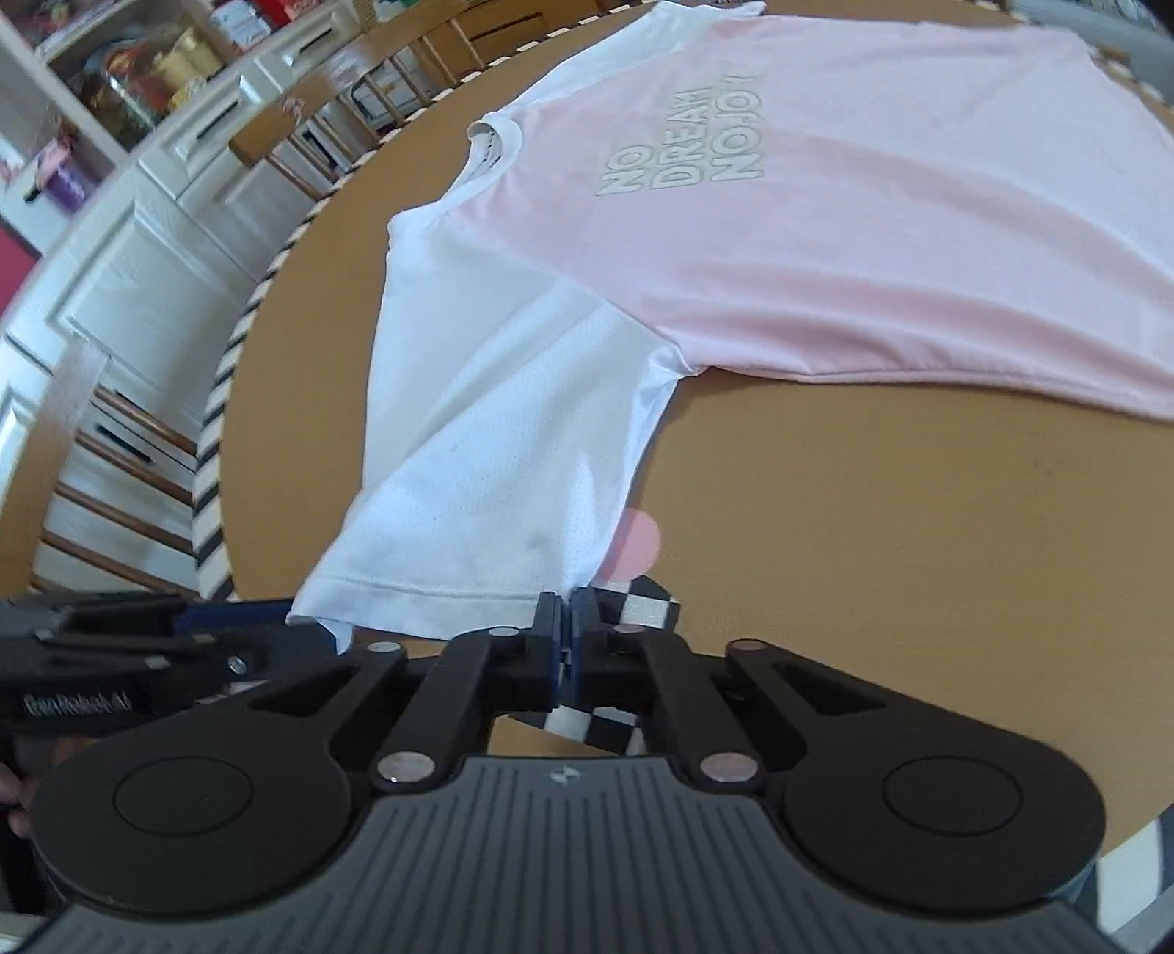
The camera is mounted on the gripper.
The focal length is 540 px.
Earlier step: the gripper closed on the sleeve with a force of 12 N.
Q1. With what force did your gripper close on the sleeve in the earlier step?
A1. The gripper closed on the sleeve with a force of 12 N.

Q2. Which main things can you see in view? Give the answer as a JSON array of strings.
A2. ["shirt", "table", "wooden chairs", "cabinets", "grippers"]

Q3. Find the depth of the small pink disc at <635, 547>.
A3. 19.1 centimeters.

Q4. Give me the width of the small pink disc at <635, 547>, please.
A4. 1.7 centimeters.

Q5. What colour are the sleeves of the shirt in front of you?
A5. White

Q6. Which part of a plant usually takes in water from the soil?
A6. The roots

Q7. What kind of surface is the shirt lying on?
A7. A brown-topped table

